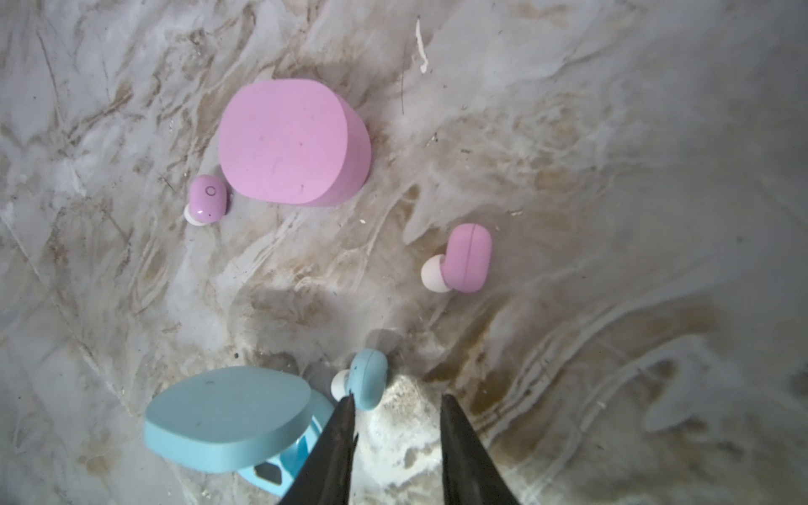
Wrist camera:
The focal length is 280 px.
Is the pink case at pixel (293, 134) or the pink earbud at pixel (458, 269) the larger object in real life? -> The pink case
Left or right: which way does the lid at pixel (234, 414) travel to reach the pink earbud in this shot? -> Right
In the frame, which way do you look from the pink case at pixel (293, 134) to find the lid: down or up? -> Down
The location of the pink earbud at pixel (458, 269): how do I move the pink case at pixel (293, 134) there, using the camera's left/right, up/down and forward/back? Answer in meters. -> Right: 0.055 meters; down: 0.042 meters; back: 0.005 meters
